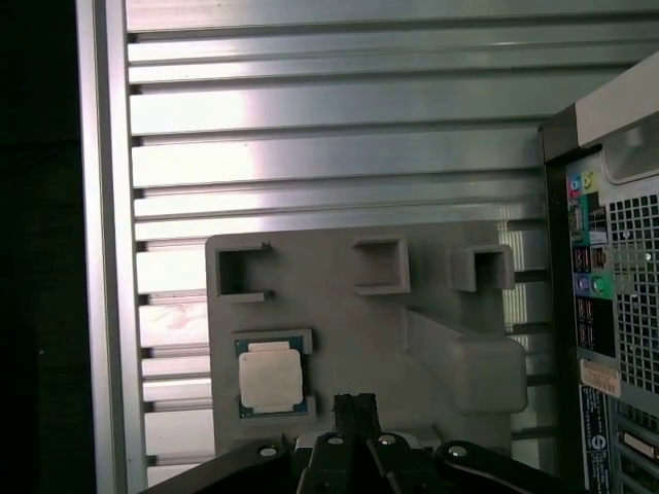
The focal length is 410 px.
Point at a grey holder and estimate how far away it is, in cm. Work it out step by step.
Position in the image: (486, 262)
Endpoints: (448, 270), (513, 266)
Apparent size = √((513 − 448)² + (270 − 266)²) = 65 px
Actual size ≈ 4.6 cm
Distance from the camera = focal length × actual size ÷ apparent size = 410 × 4.6 ÷ 65 = 29.0 cm
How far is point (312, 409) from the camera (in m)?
0.285
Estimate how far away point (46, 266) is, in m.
1.122
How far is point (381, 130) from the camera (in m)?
0.310
